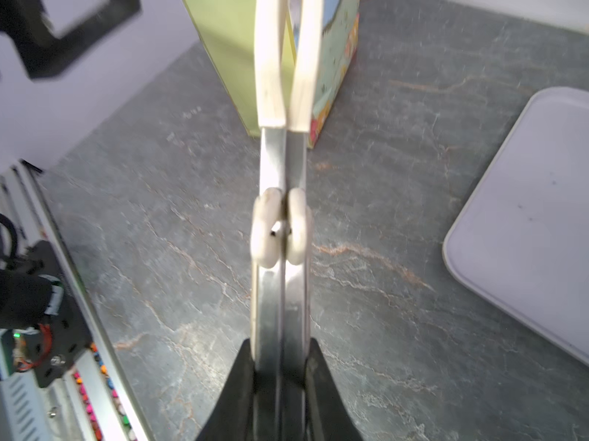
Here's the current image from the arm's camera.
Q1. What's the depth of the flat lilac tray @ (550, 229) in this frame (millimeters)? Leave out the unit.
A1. 270

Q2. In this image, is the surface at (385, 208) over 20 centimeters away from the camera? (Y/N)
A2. Y.

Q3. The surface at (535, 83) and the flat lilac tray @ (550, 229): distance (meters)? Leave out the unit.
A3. 0.197

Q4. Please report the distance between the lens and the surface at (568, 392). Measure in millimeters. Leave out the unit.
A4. 225

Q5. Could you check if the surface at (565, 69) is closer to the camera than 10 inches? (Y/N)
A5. N.

